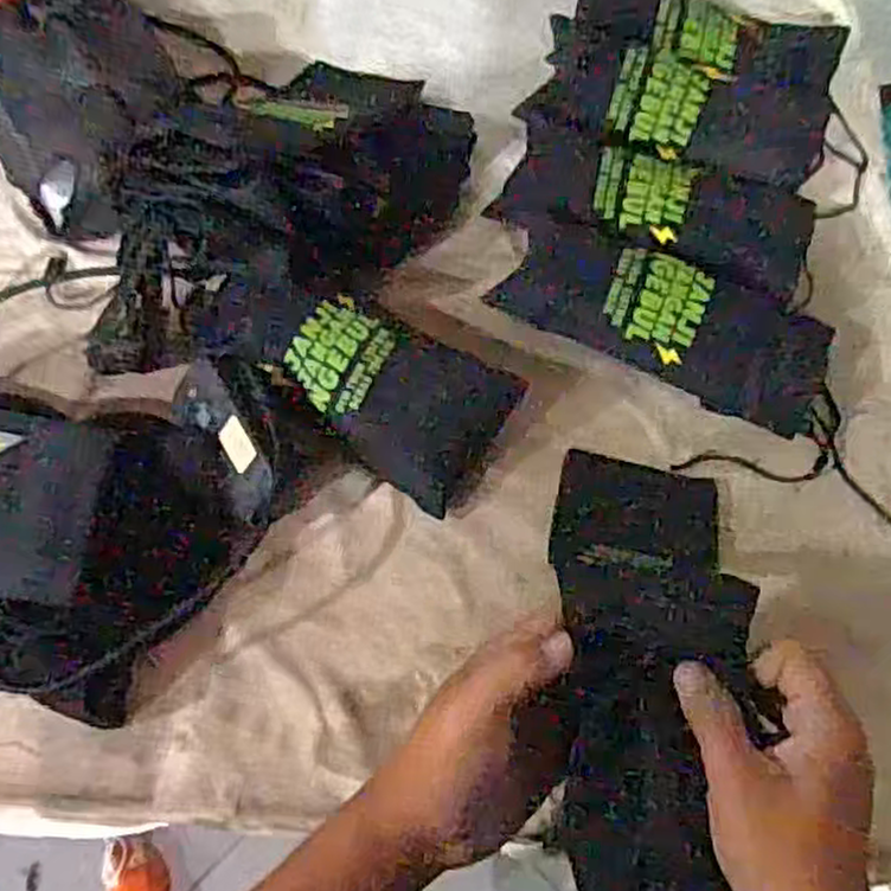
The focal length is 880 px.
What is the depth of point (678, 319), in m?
0.539
